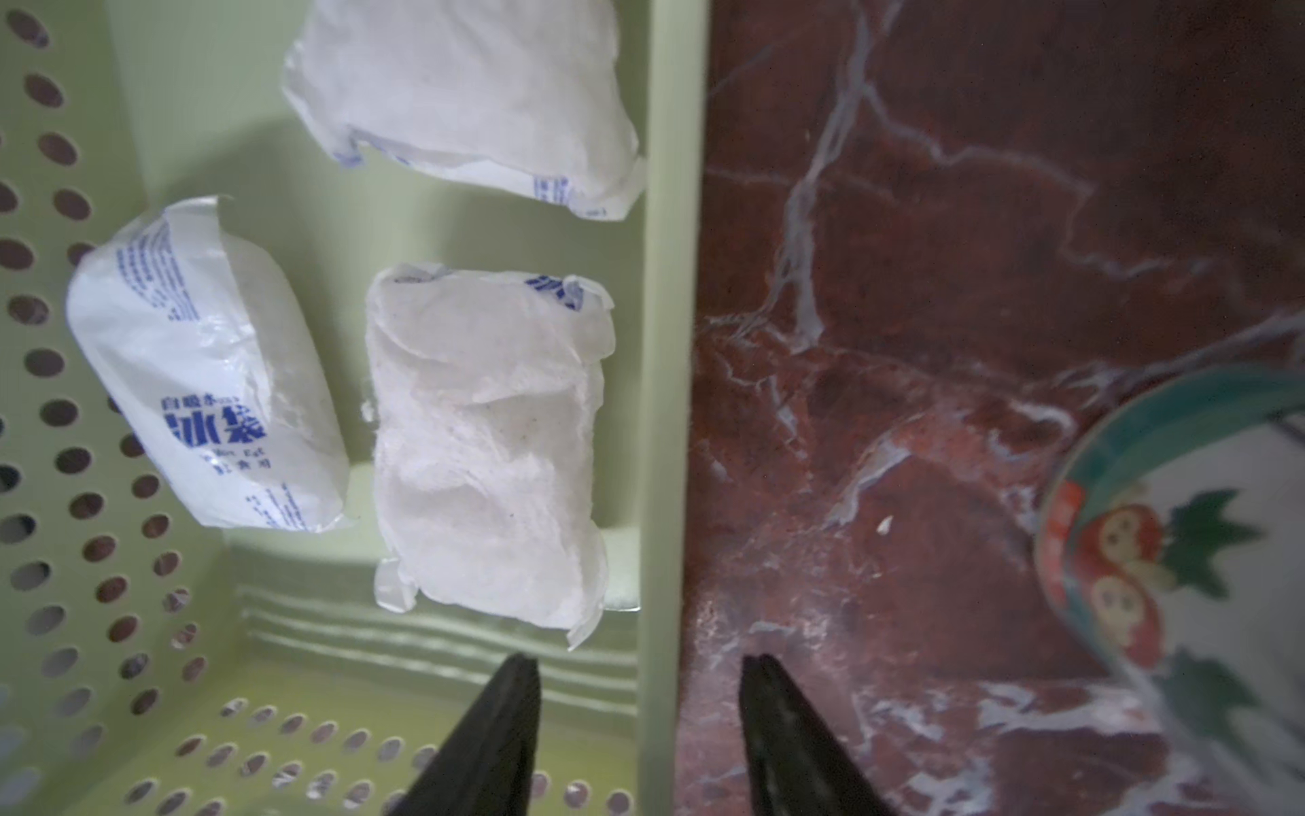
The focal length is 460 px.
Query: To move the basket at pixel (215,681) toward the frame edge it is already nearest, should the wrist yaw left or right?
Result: right
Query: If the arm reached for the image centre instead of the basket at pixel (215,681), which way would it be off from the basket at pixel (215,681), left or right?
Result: right
